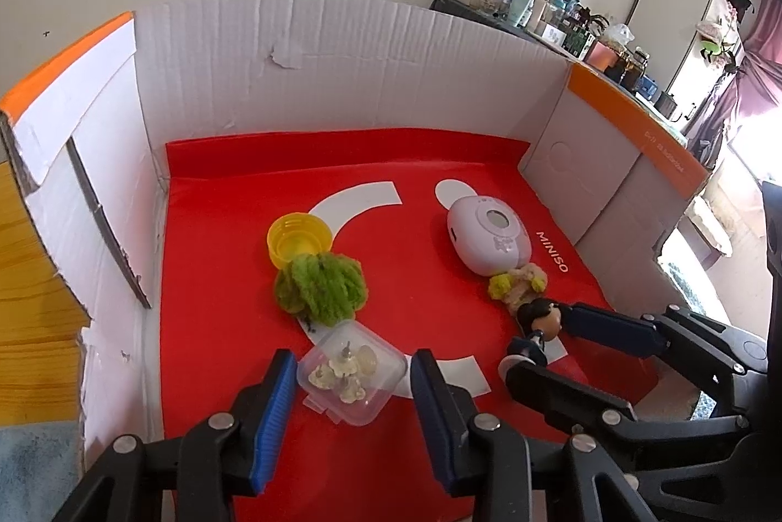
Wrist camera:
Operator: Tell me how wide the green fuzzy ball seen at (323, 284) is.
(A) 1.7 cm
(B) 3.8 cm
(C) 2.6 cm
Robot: (B)
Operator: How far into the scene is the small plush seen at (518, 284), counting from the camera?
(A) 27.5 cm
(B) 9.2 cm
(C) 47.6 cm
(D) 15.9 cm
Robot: (D)
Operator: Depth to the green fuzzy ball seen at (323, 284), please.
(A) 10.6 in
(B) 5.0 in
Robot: (B)
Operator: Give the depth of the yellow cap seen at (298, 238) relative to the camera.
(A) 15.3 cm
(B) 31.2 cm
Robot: (A)
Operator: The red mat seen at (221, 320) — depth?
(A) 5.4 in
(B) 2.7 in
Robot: (A)
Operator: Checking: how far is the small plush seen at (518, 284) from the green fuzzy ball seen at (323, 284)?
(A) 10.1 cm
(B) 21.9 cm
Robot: (A)
